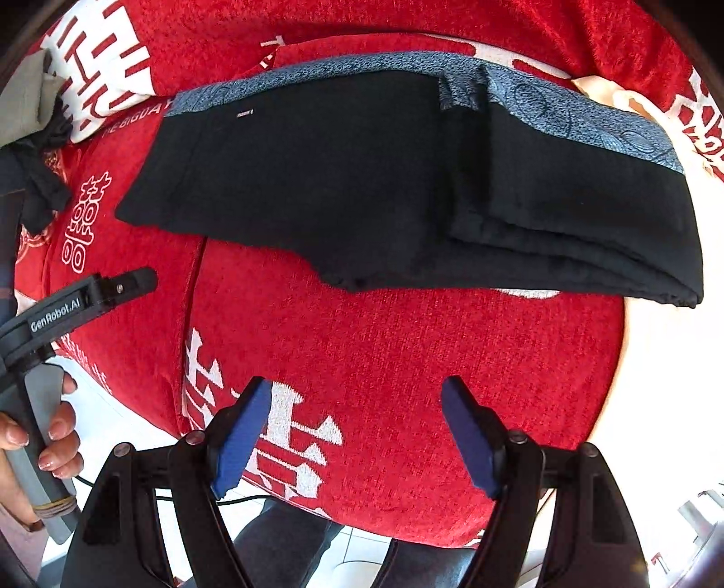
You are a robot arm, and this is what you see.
the camera and point (341, 260) less than 0.077 meters apart? (Y/N) Answer: N
depth of the pants at (362, 190) Answer: I'd say 0.178 meters.
What's the depth to the red cover at (407, 362)? Answer: About 0.171 meters.
Give the depth of point (574, 215) relative to the camera. Answer: Around 0.121 meters.
